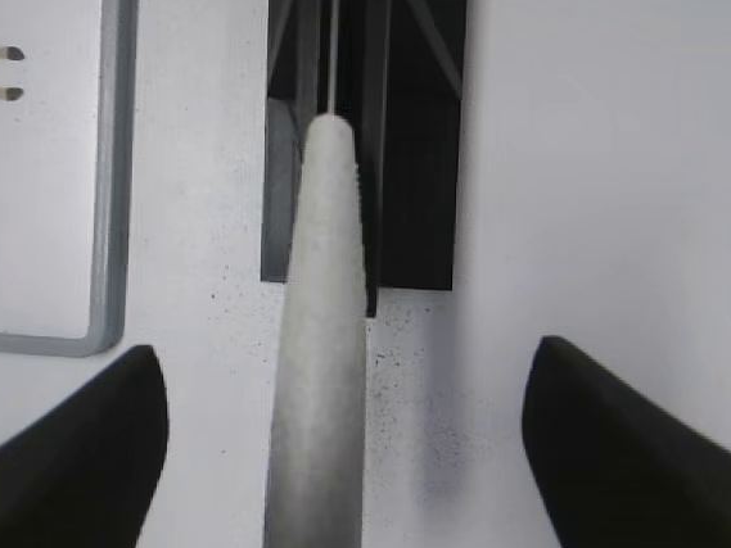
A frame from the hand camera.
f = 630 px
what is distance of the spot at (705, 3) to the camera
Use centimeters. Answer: 24.6 cm
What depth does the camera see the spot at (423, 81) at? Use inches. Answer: 8.6 in
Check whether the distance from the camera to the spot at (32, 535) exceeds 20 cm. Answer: no
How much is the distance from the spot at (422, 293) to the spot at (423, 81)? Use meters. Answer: 0.085 m
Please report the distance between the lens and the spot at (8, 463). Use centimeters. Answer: 7.9 cm
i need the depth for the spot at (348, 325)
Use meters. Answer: 0.122 m
